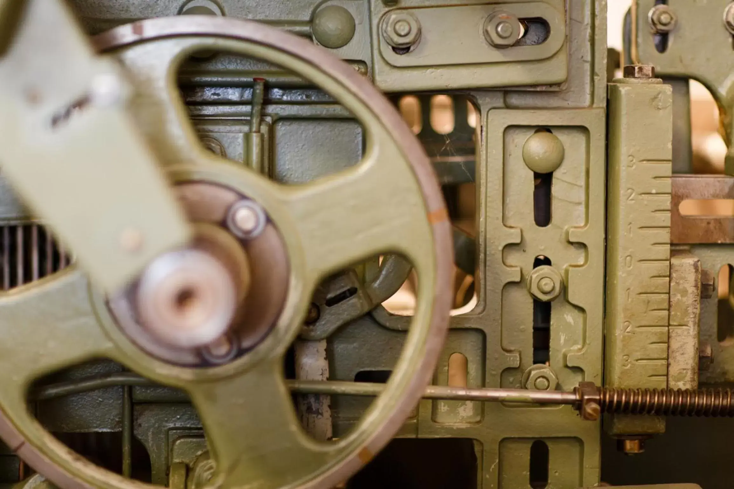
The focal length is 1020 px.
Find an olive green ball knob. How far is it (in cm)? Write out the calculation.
Location: (333, 26)
Edge pixels: (313, 17), (354, 36)
Apparent size = √((354 - 313)² + (36 - 17)²) = 45 px
Actual size ≈ 1.4 cm
Depth = focal length · actual size / apparent size = 1020 · 1.4 / 45 = 31.7 cm
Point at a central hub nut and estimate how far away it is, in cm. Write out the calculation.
Location: (193, 292)
Edge pixels: (152, 333), (235, 248)
Apparent size = √((235 - 152)² + (333 - 248)²) = 119 px
Actual size ≈ 3.1 cm
Depth = focal length · actual size / apparent size = 1020 · 3.1 / 119 = 26.6 cm
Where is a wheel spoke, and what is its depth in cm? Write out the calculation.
Location: (360, 213)
Edge pixels: (301, 240), (417, 188)
Apparent size = √((417 - 301)² + (240 - 188)²) = 127 px
Actual size ≈ 3.6 cm
Depth = focal length · actual size / apparent size = 1020 · 3.6 / 127 = 28.9 cm
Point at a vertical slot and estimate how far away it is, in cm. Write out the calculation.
Location: (541, 323)
Edge pixels: (541, 256), (541, 363)
Apparent size = 363 - 256 = 107 px
Actual size ≈ 3.8 cm
Depth = focal length · actual size / apparent size = 1020 · 3.8 / 107 = 36.2 cm
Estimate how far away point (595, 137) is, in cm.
34.1
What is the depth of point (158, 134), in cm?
28.4
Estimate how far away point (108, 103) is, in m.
0.250
